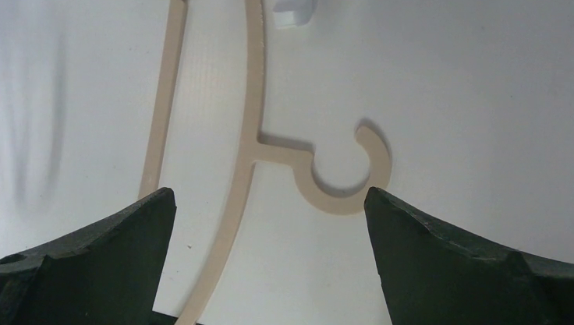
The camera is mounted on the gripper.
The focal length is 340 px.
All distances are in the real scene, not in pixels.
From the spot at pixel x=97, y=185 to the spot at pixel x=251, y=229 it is 17.4 centimeters.
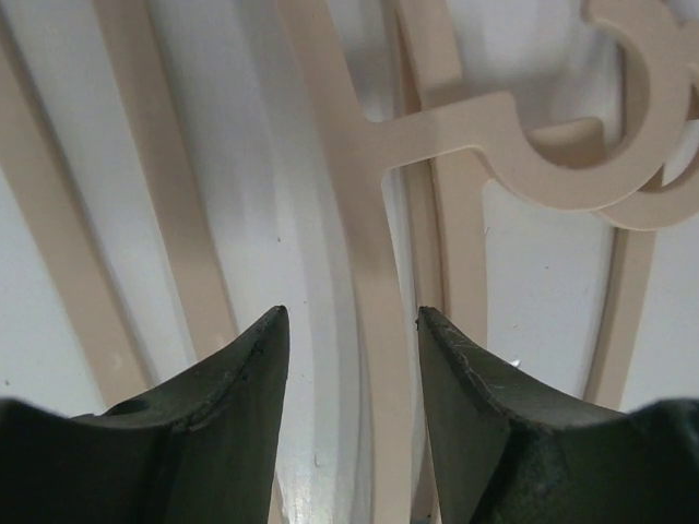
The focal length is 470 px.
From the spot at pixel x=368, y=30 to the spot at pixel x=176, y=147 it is 8.2 centimeters.
